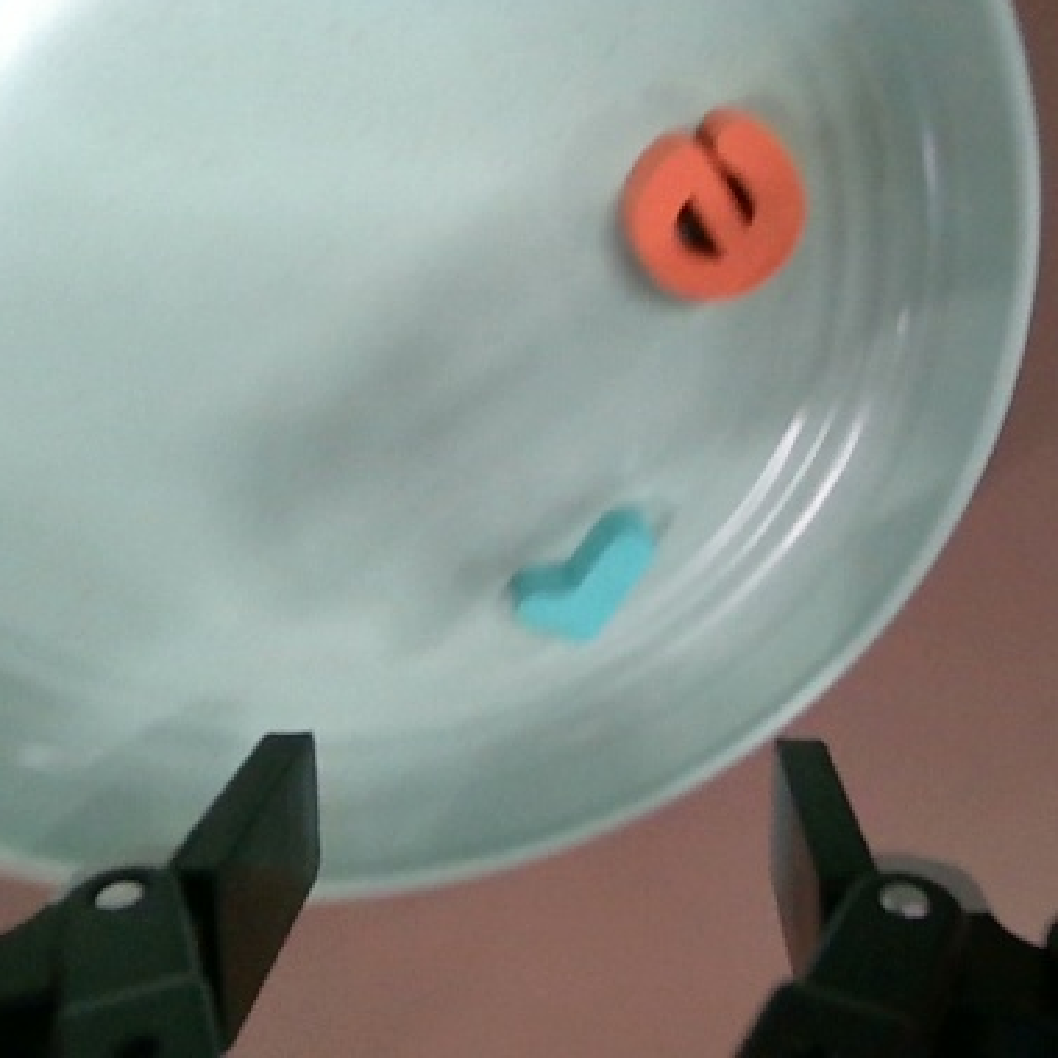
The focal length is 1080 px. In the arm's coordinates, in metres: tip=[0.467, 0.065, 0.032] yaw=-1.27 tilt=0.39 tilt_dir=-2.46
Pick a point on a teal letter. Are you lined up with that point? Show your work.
Teal letter: at (583, 577)
Going straight down, the gripper lands at: (531, 646)
Gap right in the picture ≈ 0.009 m
Gap up in the picture ≈ 0.017 m
Picture right, in the arm's axes = (cos(yaw), sin(yaw)) = (cos(-1.27), sin(-1.27)) = (0.296, -0.955)
Picture up, in the arm's axes = (-sin(yaw), cos(yaw)) = (0.955, 0.296)
Move = gap right · picture right + gap up · picture up = 0.009 · (0.296, -0.955) + 0.017 · (0.955, 0.296) = (0.019, -0.004) m
New position = tip + move = (0.467, 0.065) + (0.019, -0.004) = (0.486, 0.061) m
Length of the move = √(0.019² + (-0.004)²) = 0.019 m
Lined up (within 0.02 m)? 0.019 < 0.02, so yes
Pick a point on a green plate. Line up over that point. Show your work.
Green plate: at (57, 416)
Going straight down, the gripper lands at: (531, 646)
Gap right in the picture ≈ -0.068 m
Gap up in the picture ≈ 0.054 m
Picture right, in the arm's axes = (cos(yaw), sin(yaw)) = (cos(-1.27), sin(-1.27)) = (0.296, -0.955)
Picture up, in the arm's axes = (-sin(yaw), cos(yaw)) = (0.955, 0.296)
Move = gap right · picture right + gap up · picture up = -0.068 · (0.296, -0.955) + 0.054 · (0.955, 0.296) = (0.031, 0.081) m
New position = tip + move = (0.467, 0.065) + (0.031, 0.081) = (0.498, 0.146) m
Length of the move = √(0.031² + 0.081²) = 0.087 m
Lined up already (within 0.02 m)? 0.087 ≥ 0.02, so no
